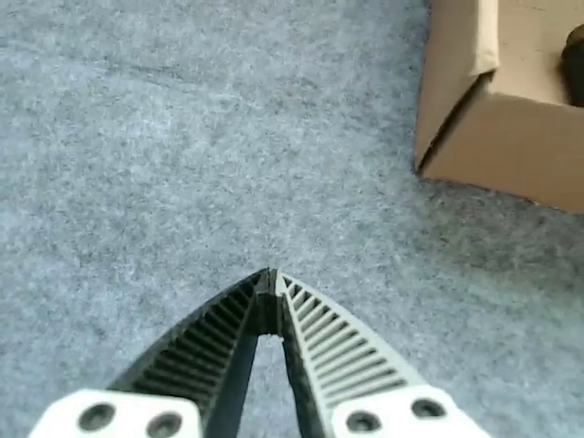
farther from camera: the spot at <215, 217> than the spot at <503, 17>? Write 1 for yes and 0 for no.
0
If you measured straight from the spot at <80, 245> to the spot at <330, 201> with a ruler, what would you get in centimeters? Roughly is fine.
10 centimetres.
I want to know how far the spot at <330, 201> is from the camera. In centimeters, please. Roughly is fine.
17 centimetres.
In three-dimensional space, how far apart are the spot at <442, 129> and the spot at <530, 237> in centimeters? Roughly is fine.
6 centimetres.
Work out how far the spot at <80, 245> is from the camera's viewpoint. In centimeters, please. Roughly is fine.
16 centimetres.
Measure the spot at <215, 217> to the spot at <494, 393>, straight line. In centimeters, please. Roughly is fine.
12 centimetres.
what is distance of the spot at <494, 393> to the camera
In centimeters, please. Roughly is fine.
15 centimetres.
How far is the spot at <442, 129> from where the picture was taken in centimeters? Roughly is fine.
14 centimetres.
